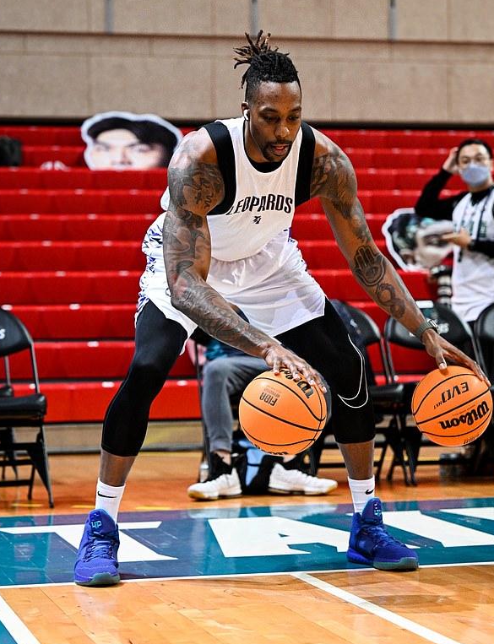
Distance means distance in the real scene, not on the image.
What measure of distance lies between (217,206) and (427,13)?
10.2 metres

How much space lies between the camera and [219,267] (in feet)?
12.7

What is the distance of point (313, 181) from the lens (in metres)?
3.73

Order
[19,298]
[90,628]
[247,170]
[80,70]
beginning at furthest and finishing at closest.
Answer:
[80,70]
[19,298]
[247,170]
[90,628]

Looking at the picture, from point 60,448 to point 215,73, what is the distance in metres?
6.32

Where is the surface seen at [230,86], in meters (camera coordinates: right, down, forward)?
(-0.19, -2.82, 12.64)

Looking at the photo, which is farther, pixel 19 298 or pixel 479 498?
pixel 19 298

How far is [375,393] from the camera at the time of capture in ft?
19.9

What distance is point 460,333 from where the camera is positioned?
6592 millimetres

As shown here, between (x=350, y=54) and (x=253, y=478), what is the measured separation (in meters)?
8.31

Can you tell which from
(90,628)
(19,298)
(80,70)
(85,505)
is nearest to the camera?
(90,628)

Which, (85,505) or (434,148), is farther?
(434,148)

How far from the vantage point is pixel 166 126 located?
439 inches

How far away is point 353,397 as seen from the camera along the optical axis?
378 centimetres

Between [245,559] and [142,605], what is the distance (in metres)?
0.79

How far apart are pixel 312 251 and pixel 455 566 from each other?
19.3 feet

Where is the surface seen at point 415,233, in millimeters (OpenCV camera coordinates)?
(1517, -797, 9469)

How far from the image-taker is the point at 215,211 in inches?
145

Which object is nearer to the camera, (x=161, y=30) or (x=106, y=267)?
(x=106, y=267)

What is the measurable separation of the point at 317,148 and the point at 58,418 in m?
4.53

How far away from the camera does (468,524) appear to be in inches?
185

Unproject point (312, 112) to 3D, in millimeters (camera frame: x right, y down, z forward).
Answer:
(788, -2539, 12779)

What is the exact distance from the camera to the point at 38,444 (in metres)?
5.77
